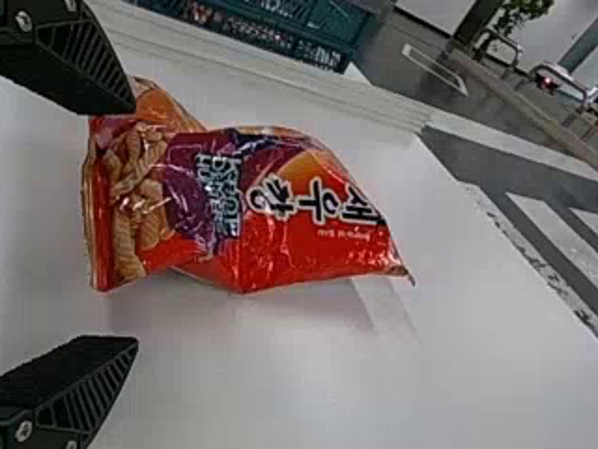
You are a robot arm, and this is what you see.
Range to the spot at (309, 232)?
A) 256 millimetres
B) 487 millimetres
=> A
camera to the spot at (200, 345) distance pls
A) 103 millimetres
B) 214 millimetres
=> B
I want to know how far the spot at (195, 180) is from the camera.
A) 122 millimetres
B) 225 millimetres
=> B
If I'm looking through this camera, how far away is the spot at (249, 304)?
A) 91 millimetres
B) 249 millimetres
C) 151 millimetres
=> B
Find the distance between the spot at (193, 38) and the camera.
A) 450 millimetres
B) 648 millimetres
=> A
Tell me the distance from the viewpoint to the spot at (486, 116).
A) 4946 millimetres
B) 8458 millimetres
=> A
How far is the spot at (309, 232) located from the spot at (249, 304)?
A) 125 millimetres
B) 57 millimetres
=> B
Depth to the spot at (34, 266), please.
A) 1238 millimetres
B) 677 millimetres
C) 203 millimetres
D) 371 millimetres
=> C
